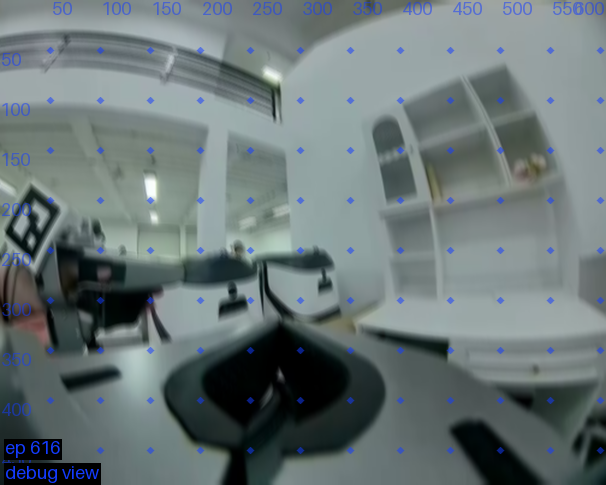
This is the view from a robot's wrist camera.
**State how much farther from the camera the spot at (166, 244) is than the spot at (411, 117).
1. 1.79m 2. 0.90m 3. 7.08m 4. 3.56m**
4

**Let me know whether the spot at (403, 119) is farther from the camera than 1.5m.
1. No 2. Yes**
1

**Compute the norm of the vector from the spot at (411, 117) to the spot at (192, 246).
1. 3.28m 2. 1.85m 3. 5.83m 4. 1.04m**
3

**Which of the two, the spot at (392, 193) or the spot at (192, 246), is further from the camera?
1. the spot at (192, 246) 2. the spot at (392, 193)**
1

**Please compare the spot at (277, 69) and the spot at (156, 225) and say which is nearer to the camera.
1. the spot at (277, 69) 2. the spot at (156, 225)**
1

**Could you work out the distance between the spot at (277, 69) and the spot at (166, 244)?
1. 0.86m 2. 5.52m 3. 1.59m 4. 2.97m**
2

